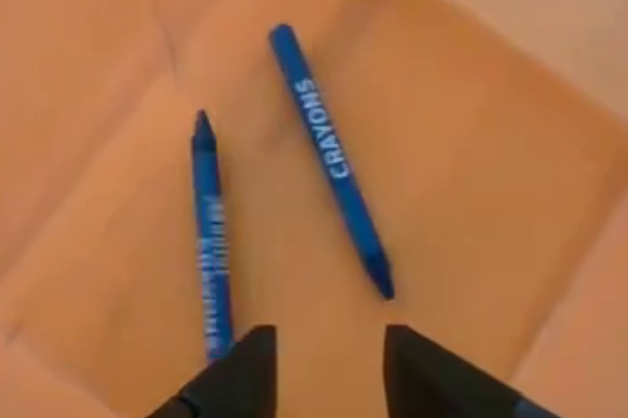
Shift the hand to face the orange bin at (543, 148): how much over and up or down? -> right: 7.2 centimeters / up: 2.7 centimeters
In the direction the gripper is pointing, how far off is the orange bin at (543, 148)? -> 8.4 centimeters
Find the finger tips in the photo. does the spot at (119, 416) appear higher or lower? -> lower
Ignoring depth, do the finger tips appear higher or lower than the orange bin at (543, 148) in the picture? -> lower
